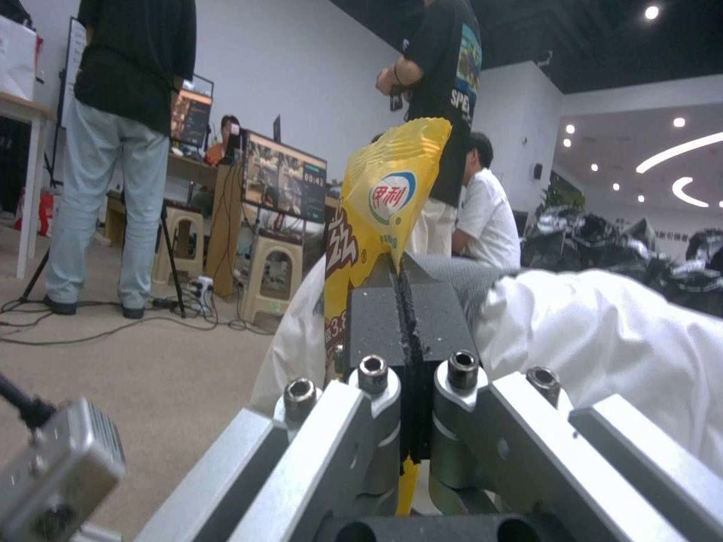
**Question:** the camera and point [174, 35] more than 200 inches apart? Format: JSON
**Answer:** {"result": false}

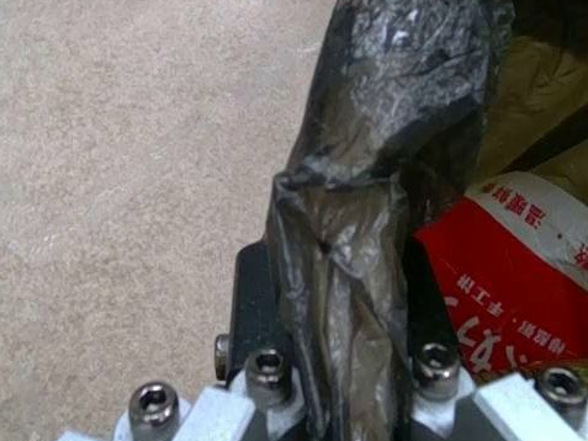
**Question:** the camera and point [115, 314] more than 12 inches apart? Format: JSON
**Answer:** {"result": true}

